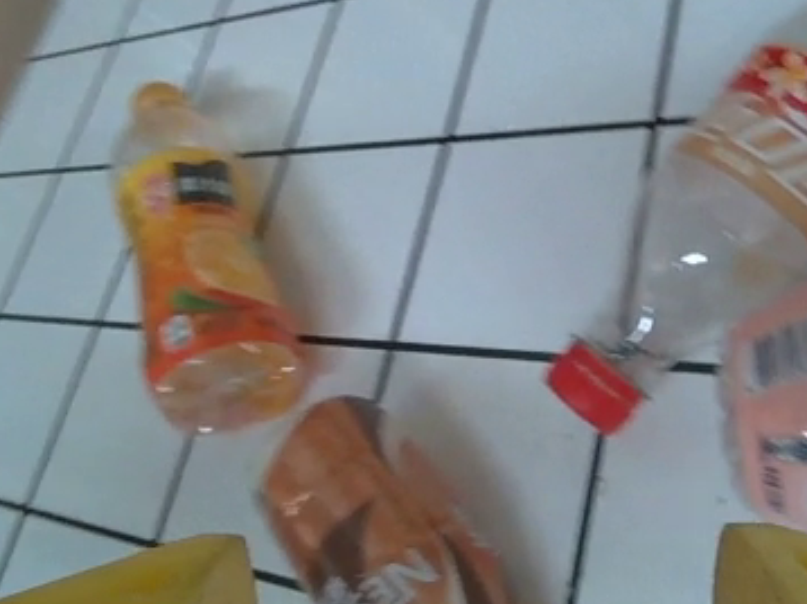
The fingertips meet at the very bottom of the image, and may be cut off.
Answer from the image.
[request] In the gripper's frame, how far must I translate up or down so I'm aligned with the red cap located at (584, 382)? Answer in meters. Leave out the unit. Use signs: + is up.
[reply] -0.086
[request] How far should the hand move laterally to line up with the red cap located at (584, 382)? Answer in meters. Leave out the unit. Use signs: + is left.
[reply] -0.035
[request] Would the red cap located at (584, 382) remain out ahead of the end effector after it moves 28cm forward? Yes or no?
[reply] No.
